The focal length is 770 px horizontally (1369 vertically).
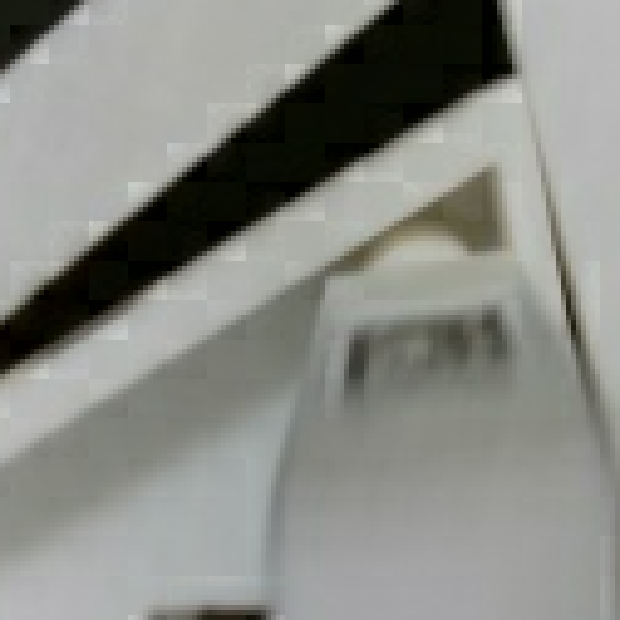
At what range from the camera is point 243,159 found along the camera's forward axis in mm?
130

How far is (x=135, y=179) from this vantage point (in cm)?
13.2

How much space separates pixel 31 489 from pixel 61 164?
37 millimetres

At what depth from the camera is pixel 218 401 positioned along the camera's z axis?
13.0 centimetres

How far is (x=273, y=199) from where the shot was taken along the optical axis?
0.426 ft

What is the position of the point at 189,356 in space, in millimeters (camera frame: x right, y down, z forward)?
(-19, 4, 129)

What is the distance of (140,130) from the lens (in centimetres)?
13.1

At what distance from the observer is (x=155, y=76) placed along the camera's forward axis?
0.13 meters

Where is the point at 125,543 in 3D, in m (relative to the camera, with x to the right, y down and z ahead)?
(-0.031, 0.022, 0.137)

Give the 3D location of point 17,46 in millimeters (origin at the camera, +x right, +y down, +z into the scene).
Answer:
(-57, -29, 162)

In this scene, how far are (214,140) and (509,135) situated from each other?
4.8 centimetres

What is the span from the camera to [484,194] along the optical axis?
4.95 inches

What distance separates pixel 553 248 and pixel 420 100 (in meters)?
0.03

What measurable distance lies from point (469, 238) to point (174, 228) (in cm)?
4.9

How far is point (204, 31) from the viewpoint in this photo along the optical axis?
12.7 cm

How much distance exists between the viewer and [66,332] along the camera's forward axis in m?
0.14
